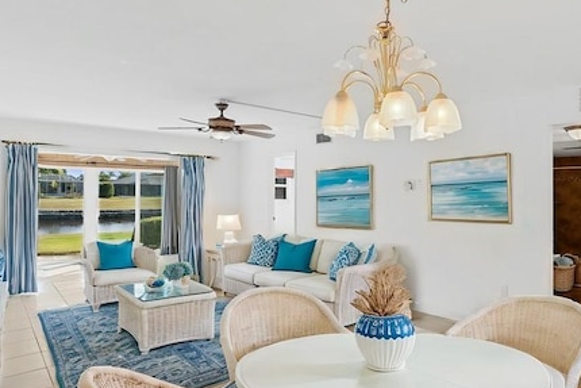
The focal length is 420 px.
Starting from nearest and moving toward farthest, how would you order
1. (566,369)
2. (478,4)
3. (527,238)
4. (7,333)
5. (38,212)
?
1. (566,369)
2. (478,4)
3. (527,238)
4. (7,333)
5. (38,212)

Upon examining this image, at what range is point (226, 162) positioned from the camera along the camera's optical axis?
7.41m

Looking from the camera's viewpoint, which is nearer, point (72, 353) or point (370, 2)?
point (370, 2)

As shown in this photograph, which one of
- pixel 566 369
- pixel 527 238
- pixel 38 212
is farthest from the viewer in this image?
pixel 38 212

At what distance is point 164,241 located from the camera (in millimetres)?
6969

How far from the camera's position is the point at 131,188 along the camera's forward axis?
720cm

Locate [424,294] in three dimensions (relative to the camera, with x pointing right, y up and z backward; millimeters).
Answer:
(1525, -1129, -4587)

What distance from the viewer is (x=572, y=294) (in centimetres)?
531

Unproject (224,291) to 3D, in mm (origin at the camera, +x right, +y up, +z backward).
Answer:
(-874, -1352, -5994)

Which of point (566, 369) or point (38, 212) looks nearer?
point (566, 369)

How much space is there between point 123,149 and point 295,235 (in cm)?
280

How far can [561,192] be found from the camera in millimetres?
6512

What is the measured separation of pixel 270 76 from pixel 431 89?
137 cm

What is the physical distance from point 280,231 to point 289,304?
476 centimetres

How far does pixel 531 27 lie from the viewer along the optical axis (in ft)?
7.56

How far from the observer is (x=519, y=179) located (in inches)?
147

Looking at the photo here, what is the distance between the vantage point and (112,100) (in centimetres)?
461

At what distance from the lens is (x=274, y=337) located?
2.07 m

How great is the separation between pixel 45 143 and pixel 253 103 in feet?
10.5

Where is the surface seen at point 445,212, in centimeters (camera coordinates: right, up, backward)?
(168, -20, -439)

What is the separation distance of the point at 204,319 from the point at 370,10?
3.10 meters

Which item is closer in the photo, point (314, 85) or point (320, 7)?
point (320, 7)

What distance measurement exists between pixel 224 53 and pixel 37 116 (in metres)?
3.76
